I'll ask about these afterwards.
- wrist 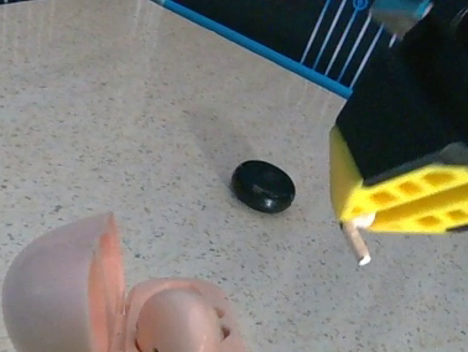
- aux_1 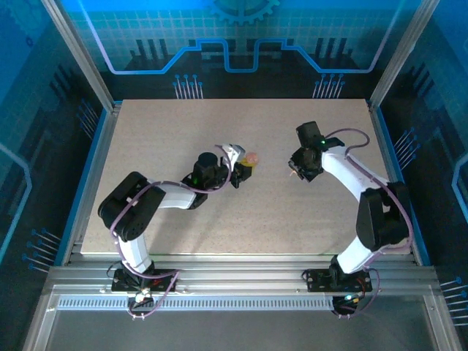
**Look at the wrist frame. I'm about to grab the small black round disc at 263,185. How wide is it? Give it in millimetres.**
About 48 mm, judging by the image.

